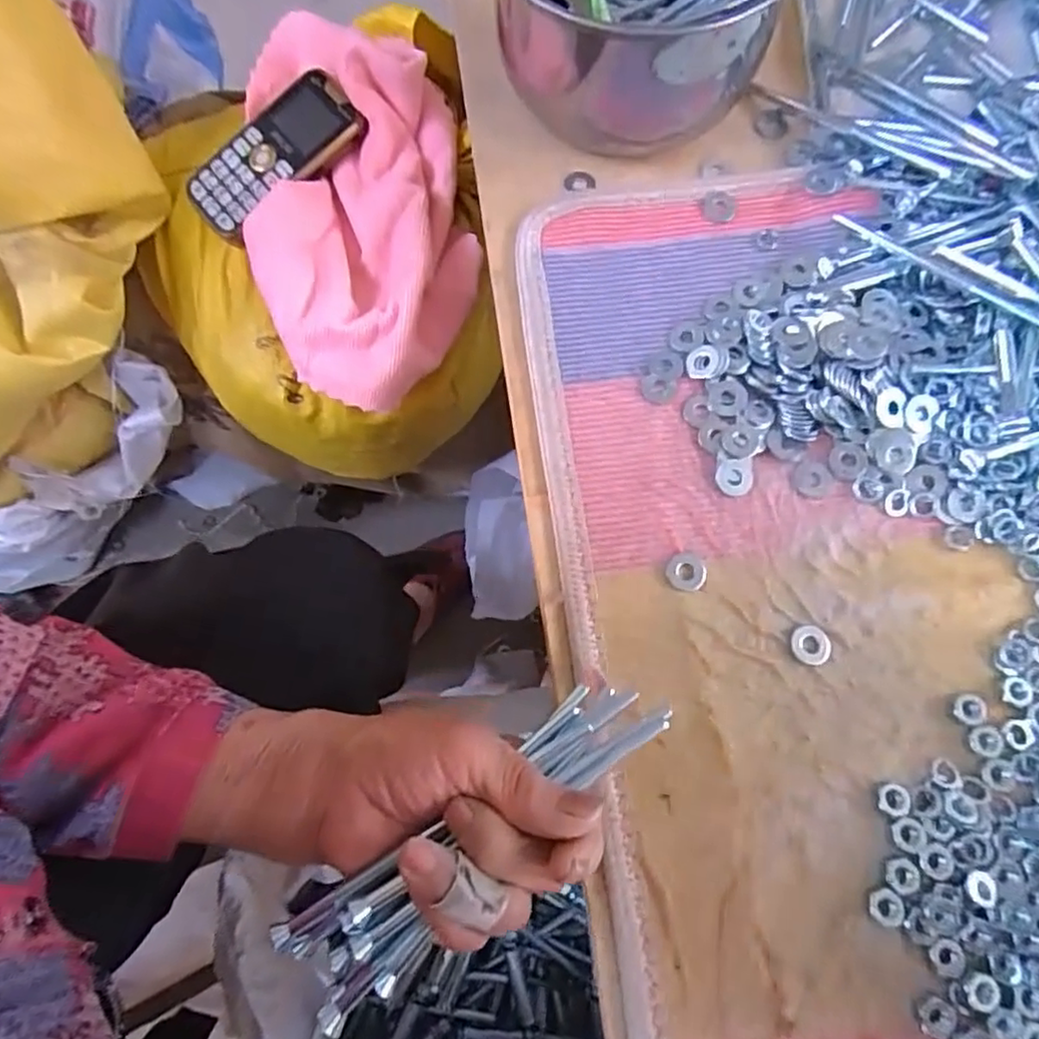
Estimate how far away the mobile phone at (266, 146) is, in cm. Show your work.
Opposite edges: (203, 217), (344, 93)
True size across the line of sight ~ 12.5 cm
Apparent size = sqrt((344 - 203)**2 + (217 - 93)**2) = 188 px
Focal length ~ 660 px
Distance = focal length * true size / apparent size = 660 * 12.5 / 188 = 43.9 cm
